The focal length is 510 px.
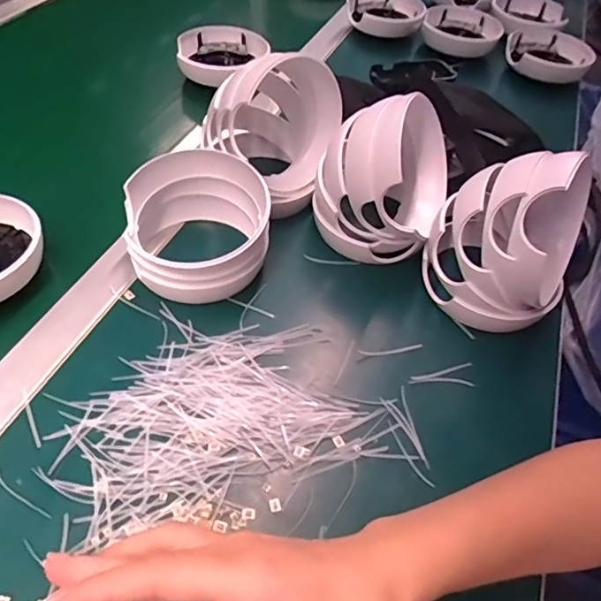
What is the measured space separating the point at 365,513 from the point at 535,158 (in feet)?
0.919

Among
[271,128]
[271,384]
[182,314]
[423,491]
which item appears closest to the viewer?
[423,491]

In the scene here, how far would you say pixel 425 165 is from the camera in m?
0.464

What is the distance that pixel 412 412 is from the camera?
36.5cm

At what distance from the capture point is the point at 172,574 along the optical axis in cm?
19.0

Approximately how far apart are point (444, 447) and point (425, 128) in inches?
10.66

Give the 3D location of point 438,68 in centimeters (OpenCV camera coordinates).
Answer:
(18.9, -31.7, 69.7)

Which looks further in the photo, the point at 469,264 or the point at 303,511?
the point at 469,264

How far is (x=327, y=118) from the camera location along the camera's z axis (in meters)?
0.496

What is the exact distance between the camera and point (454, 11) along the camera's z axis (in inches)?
31.59

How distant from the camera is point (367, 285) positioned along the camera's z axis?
456 millimetres

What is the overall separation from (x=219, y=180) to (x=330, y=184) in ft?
0.312

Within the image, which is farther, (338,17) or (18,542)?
(338,17)

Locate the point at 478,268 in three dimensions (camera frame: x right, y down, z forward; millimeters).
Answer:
(133, -24, 379)

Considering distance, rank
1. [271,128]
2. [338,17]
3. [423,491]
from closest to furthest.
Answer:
[423,491] → [271,128] → [338,17]

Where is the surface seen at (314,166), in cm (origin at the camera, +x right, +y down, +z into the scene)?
(1.3, -12.2, 46.7)

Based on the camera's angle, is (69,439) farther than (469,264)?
No

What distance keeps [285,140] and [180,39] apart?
247 mm

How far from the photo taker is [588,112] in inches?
50.49

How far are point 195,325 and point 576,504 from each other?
0.280 m

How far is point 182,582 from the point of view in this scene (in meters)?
0.189

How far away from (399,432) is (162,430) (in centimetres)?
16.3

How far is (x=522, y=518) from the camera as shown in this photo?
24.8 centimetres
